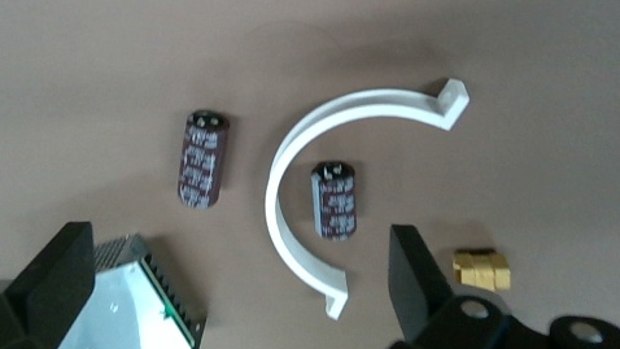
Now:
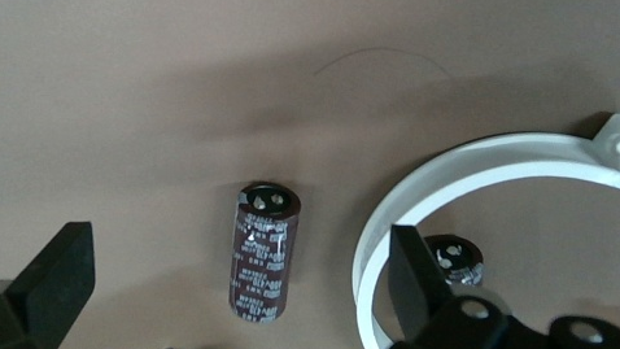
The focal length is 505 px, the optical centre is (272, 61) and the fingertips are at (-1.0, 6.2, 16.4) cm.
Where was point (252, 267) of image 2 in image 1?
[192, 166]
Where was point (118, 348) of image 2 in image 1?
[99, 229]
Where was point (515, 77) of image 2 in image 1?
[382, 48]
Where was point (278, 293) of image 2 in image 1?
[210, 187]
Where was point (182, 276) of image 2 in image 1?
[147, 177]
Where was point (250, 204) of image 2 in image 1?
[195, 122]
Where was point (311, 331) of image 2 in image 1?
[238, 225]
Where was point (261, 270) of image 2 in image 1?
[198, 168]
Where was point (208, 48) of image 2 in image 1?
[173, 15]
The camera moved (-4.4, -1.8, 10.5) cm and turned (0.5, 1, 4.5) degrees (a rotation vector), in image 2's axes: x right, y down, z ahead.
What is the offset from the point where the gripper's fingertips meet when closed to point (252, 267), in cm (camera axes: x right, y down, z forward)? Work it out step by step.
Match in image 1: (192, 166)
Lens distortion: small
Without the rotation = (192, 166) rotated by (-0.5, -1, -4.5) degrees = (191, 177)
Disparity in y = 177 - 267 = -90 px
Pixels from centre = 177 - 61 = 116 px
Depth = (focal length * move down - pixels from centre * move ahead) / disparity = (505 * (-1.8) - 116 * 10.5) / (-90) = (-909 - 1218) / (-90) = -2127 / (-90) = 23.6 cm
Right of the camera = (x - centre x) * depth / focal length = (252 - 272) * 23.6 / 505 = -0.9 cm
Down from the camera = (y - centre y) * depth / focal length = (267 - 61) * 23.6 / 505 = 9.6 cm
From the fingertips = (right, down, depth) - fingertips = (-0.9, 9.6, 23.6) - (-1.0, 6.2, 16.4) = (0.1, 3.4, 7.2) cm
Would the fingertips close on that exact spot? no
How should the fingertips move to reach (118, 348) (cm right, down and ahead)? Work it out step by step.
Match in image 1: (99, 229)
Lens distortion: small
Without the rotation = (99, 229) rotated by (-0.5, -1, -4.5) degrees = (103, 248)
Disparity in y = 248 - 348 = -100 px
Pixels from centre = 248 - 61 = 187 px
Depth = (focal length * move down - pixels from centre * move ahead) / disparity = (505 * (-1.8) - 187 * 10.5) / (-100) = (-909 - 1963.5) / (-100) = -2872.5 / (-100) = 28.7 cm
Right of the camera ~ -8.9 cm
Down from the camera ~ 16.5 cm
From the fingertips = (right, down, depth) - fingertips = (-8.9, 16.5, 28.7) - (-1.0, 6.2, 16.4) = (-7.9, 10.3, 12.3) cm
Would the fingertips close on that exact spot? no
